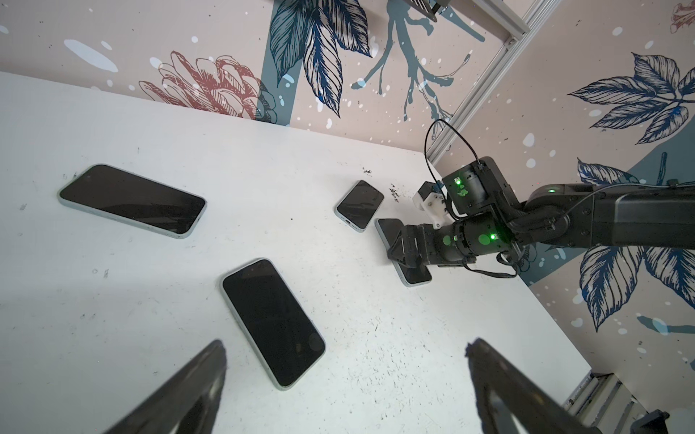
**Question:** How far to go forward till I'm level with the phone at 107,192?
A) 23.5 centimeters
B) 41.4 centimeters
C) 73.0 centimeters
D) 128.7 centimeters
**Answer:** A) 23.5 centimeters

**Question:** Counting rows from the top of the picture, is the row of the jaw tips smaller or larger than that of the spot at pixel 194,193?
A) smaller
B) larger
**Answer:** B) larger

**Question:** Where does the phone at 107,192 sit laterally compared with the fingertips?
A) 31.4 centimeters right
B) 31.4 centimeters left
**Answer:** B) 31.4 centimeters left

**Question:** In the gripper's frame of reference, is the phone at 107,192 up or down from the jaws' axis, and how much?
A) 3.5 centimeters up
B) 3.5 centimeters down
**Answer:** B) 3.5 centimeters down

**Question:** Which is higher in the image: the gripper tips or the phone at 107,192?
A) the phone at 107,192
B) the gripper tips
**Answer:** A) the phone at 107,192

